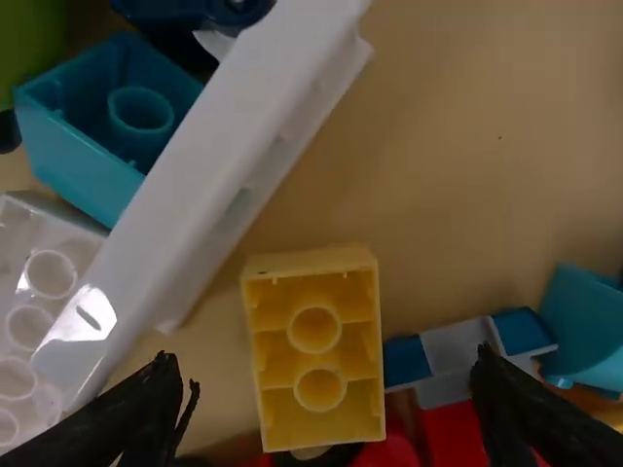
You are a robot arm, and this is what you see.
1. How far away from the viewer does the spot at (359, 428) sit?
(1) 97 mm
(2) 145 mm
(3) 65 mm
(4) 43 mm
1
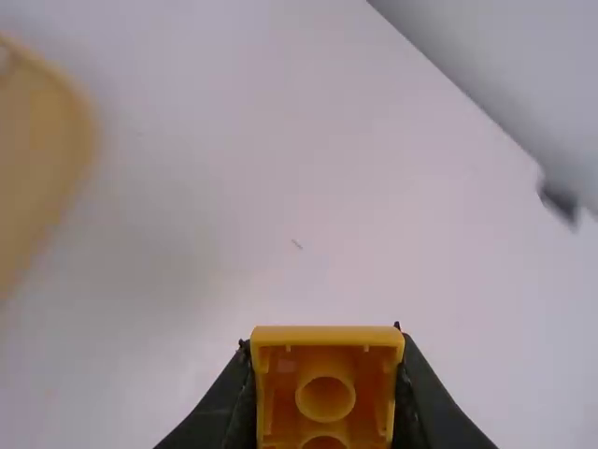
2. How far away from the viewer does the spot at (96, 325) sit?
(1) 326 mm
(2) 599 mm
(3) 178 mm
3
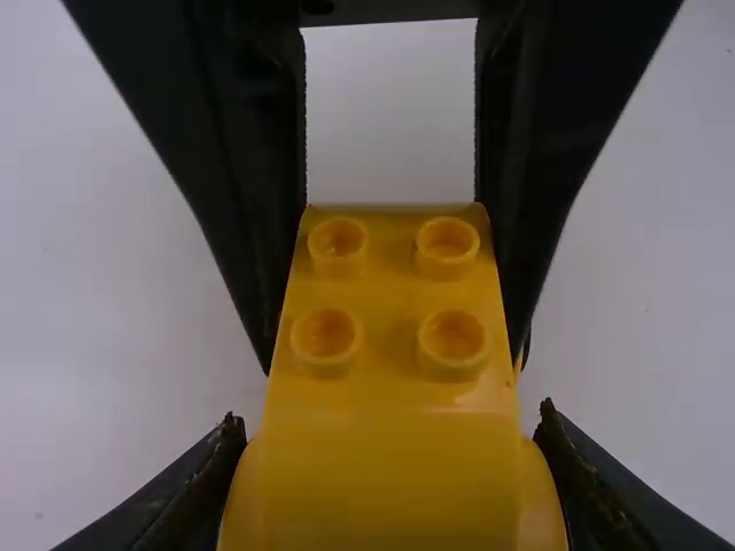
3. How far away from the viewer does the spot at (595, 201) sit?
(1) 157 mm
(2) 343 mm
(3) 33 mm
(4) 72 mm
1
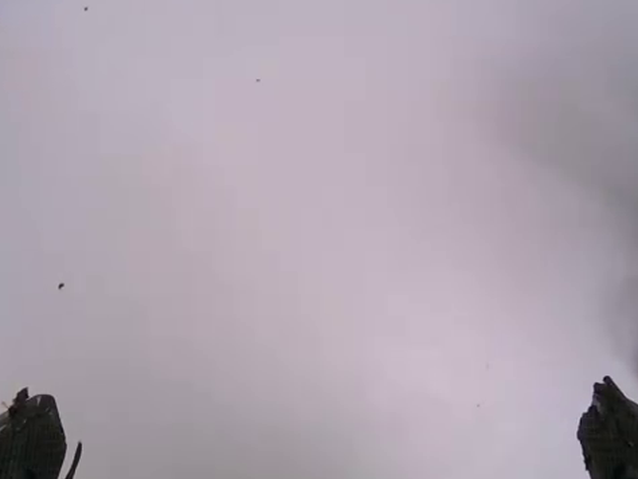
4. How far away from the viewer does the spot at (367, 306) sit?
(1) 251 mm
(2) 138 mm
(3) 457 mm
1
